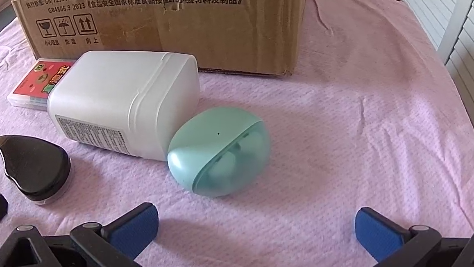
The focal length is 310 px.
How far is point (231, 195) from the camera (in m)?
0.159
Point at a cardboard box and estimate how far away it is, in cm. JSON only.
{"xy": [239, 23], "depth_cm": 18.5}
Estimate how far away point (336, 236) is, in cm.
14.5
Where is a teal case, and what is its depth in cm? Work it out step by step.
Location: (218, 151)
Opposite edges: (170, 171), (267, 132)
Span in pixels = sqrt((267 - 170)^2 + (171 - 132)^2) = 105 px
Real span: about 5.5 cm
Depth = focal length * real span / span in pixels = 310 * 5.5 / 105 = 16.2 cm
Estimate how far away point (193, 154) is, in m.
0.150
